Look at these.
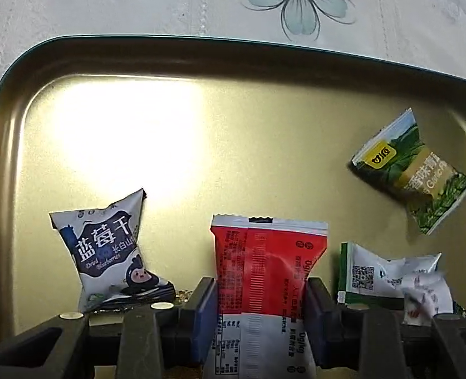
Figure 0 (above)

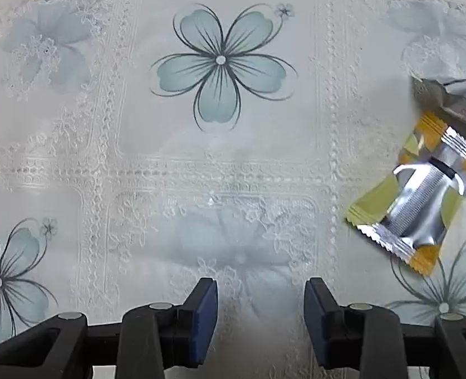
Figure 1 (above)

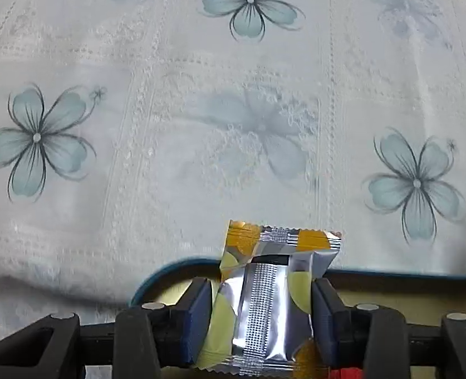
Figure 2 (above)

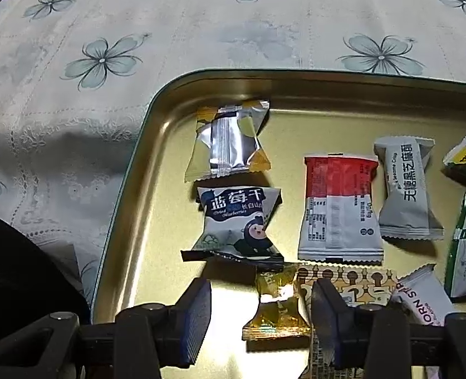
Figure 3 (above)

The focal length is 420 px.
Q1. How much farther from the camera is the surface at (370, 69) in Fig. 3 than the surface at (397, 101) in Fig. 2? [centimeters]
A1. 4.3

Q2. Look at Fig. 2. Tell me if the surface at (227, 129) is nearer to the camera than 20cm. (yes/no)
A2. No

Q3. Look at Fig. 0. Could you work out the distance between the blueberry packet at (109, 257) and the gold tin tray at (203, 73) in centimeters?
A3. 11.6

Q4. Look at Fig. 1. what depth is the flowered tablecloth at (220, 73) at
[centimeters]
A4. 23.1

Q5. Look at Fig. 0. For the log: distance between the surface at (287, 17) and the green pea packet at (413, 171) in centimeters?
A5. 12.8

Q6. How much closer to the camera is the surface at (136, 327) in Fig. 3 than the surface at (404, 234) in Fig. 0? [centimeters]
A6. 15.3

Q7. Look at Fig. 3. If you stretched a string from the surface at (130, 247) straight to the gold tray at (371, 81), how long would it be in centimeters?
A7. 19.8

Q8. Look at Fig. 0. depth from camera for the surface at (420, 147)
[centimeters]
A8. 22.9

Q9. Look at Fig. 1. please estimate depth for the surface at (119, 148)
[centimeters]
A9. 22.7

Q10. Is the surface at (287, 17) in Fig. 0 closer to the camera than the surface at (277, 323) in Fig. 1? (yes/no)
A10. No

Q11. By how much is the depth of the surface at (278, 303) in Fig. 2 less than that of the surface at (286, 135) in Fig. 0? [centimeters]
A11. 9.2

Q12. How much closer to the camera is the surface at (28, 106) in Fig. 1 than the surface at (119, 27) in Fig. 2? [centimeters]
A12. 4.4

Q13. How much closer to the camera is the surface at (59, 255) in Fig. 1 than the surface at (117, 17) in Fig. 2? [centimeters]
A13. 6.4

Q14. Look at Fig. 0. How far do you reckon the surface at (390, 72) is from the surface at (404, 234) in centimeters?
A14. 10.1

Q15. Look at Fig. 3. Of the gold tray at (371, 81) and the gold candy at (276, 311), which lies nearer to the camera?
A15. gold candy

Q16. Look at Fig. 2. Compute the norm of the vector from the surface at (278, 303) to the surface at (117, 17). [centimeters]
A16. 24.0

